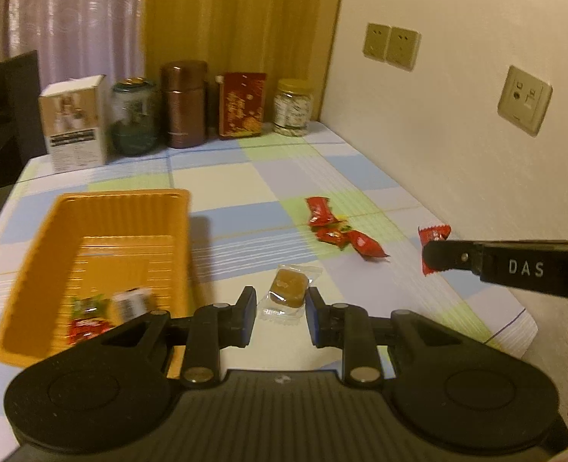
Kindly provide the distance between the red box at <242, 105> and the green jar at <135, 115>. Use mm. Leave out the unit.
246
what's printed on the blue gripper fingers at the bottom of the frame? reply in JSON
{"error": "the gripper fingers are black, not blue", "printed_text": null}
The point at <388, 307>: less than 200 mm from camera?
No.
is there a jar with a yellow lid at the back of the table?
Yes, there's a clear jar with a yellow lid at the back.
If you stretched a string from the wall at <460, 134> straight to the brown canister at <185, 105>, how long would it be in mm? Leave out the unit.
560
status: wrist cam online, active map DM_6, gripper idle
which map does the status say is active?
The active map is DM_6.
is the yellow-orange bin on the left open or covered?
It's open at the top, with a few small packets visible inside.
